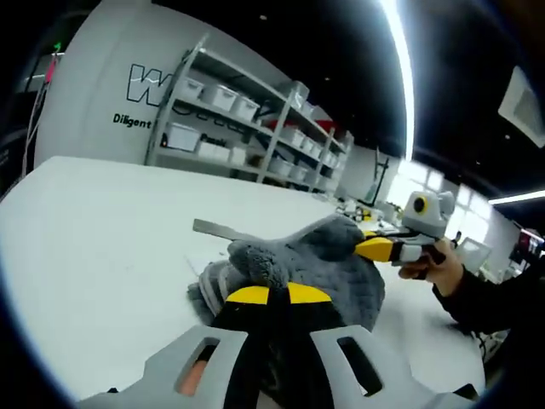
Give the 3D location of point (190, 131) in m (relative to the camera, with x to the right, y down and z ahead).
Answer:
(-0.989, -0.837, 1.806)

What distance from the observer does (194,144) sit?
1.931 metres

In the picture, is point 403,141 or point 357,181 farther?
point 357,181

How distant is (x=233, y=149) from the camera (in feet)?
7.912

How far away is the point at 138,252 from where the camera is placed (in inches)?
7.33

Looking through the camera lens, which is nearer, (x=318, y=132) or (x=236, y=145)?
(x=236, y=145)

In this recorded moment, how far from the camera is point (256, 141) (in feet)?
9.692

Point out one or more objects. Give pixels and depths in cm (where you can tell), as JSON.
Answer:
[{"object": "metal shelf rack", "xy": [247, 119], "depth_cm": 202.5}, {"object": "gray towel", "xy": [328, 260]}, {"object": "gray strip", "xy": [223, 229]}, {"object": "white counter", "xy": [102, 229]}]

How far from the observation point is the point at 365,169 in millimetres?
5192

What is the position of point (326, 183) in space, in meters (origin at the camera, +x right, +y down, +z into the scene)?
(1.330, -0.537, 4.603)

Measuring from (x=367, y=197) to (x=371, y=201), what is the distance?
76 mm

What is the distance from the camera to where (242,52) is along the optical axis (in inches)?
79.60

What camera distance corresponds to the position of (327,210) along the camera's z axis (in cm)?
105.8

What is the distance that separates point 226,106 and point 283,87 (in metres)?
1.303

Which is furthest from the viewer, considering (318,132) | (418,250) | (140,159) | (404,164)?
(404,164)

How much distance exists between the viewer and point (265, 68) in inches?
95.81

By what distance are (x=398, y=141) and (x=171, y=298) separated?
5650 millimetres

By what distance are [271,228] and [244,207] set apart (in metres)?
0.136
